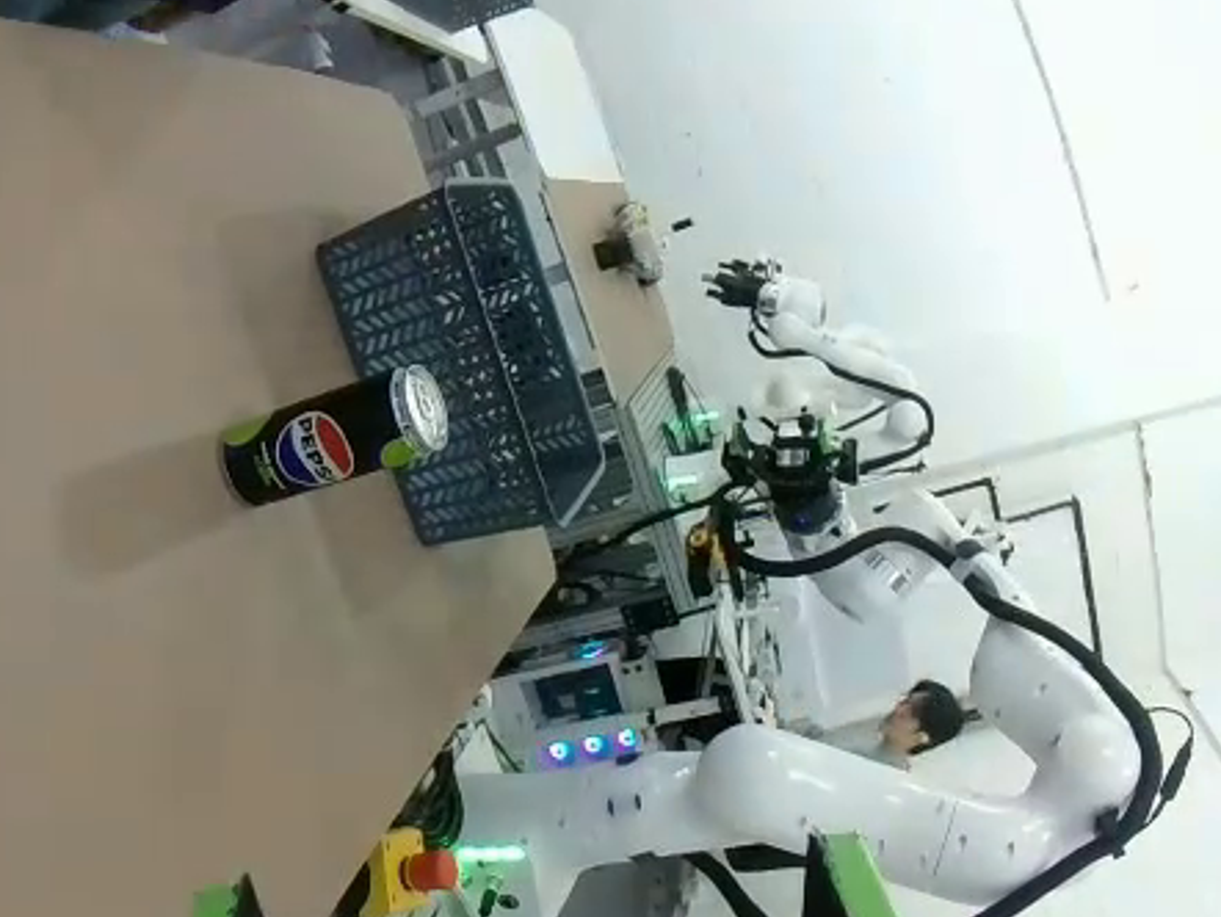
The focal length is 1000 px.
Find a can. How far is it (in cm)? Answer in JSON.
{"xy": [385, 421], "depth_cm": 58.0}
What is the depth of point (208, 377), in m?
0.620
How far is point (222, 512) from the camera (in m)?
0.609
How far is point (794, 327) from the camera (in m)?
2.602
